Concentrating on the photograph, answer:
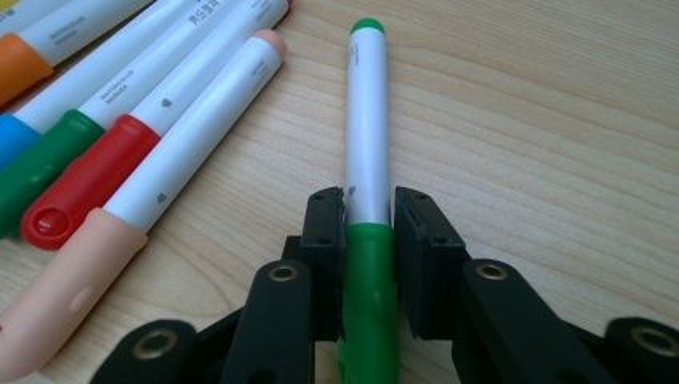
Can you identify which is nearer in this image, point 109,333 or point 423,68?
point 109,333

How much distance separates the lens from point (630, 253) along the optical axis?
11.3 centimetres

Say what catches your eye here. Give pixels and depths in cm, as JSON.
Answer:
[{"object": "green cap", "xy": [369, 271], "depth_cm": 8.3}]

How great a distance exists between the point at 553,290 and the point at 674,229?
0.049 metres

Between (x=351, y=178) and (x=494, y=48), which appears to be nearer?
(x=351, y=178)

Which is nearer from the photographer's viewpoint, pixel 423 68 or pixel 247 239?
pixel 247 239

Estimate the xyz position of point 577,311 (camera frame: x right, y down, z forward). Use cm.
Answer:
(7.3, 3.7, 10.6)

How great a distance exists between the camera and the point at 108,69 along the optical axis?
128mm

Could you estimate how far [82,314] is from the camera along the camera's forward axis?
98mm

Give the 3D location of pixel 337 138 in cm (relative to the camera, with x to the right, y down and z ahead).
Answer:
(-0.1, -2.0, 13.1)

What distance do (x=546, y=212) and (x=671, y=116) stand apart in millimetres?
70

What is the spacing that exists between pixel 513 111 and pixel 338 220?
0.097m

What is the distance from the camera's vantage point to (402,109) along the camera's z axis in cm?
13.7

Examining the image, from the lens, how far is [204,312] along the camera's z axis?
10.5 cm

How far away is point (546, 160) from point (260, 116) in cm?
10.9

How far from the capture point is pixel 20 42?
0.130 meters

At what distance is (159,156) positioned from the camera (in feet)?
0.359

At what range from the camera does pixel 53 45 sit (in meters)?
0.136
